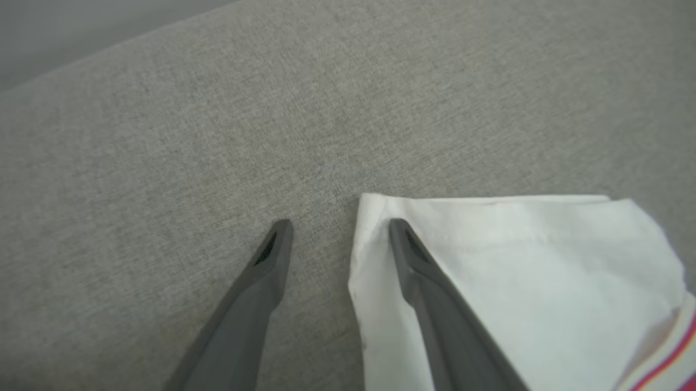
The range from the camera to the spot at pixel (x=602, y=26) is 0.152 meters.
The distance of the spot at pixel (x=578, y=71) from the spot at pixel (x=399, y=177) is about 0.126 meters.
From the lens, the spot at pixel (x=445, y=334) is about 0.064 meters away.
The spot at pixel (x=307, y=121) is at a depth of 0.105 meters.
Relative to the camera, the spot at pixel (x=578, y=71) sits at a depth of 0.139 meters.
